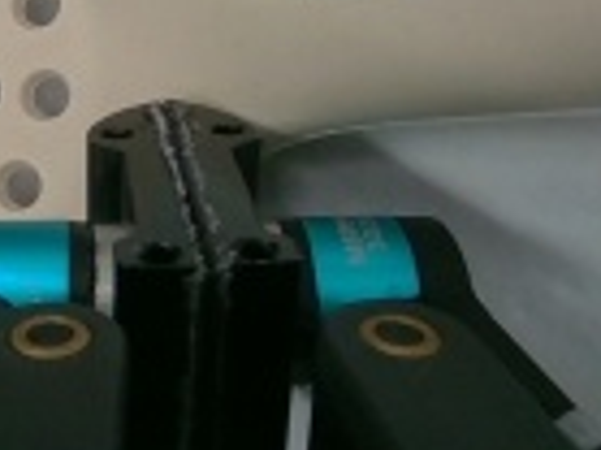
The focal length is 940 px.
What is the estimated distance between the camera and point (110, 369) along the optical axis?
0.062 metres

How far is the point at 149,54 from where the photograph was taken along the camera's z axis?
103 mm

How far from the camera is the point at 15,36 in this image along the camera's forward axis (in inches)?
4.60

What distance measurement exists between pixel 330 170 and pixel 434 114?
0.044 ft

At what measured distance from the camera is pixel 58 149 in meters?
0.112

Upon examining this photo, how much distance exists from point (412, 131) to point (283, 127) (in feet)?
0.039

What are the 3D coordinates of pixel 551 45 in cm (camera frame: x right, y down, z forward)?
(2.0, -1.5, 8.4)

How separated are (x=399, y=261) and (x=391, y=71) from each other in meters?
0.019

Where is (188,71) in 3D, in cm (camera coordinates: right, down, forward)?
(-1.2, -1.6, 9.9)

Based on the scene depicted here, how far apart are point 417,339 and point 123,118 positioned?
0.041 meters

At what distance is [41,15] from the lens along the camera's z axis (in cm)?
12.2

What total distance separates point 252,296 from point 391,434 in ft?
0.053

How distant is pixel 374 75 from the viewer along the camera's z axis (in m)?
0.087

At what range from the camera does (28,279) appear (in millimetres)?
79

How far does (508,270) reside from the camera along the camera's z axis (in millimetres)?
87

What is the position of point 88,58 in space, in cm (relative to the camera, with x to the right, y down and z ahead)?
(-2.5, -2.0, 11.1)

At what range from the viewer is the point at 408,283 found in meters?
0.079
